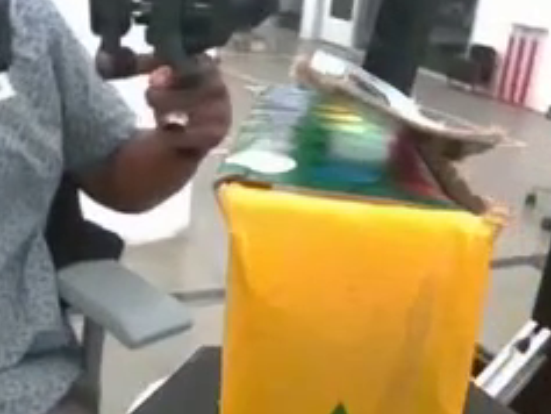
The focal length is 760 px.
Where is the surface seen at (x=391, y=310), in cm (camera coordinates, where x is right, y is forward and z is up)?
(1.1, 7.1, -1.0)

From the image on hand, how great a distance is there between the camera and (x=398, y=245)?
0.07 m

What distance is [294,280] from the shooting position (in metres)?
0.07

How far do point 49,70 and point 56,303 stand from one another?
27.3cm

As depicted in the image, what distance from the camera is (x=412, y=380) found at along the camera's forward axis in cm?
7.2

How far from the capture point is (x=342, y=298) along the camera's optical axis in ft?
0.23

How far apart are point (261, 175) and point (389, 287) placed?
0.02m

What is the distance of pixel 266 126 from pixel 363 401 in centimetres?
3.7

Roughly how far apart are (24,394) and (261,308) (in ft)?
2.56

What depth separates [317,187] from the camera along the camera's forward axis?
2.97 inches

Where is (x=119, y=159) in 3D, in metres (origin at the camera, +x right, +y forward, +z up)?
(-0.183, 0.880, 0.055)

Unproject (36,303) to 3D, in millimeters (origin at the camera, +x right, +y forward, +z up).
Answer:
(-279, 860, -112)

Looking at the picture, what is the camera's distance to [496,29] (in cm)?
451.2

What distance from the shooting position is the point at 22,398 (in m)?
0.78

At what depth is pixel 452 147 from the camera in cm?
9.3

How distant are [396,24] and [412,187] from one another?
583 mm

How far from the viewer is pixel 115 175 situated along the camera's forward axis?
88.8cm
